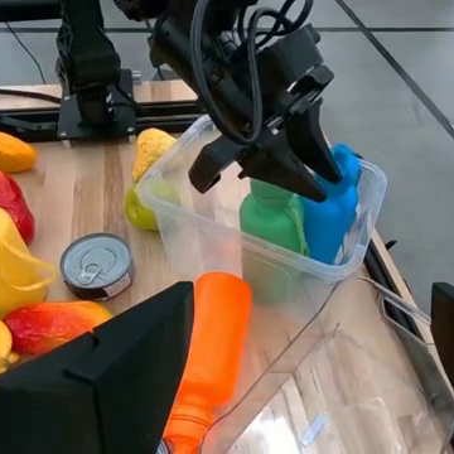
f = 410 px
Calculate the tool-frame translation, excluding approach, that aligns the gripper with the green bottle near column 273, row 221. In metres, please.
0.012 m left / 0.092 m down
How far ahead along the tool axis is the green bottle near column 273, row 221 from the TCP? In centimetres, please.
31.6 cm
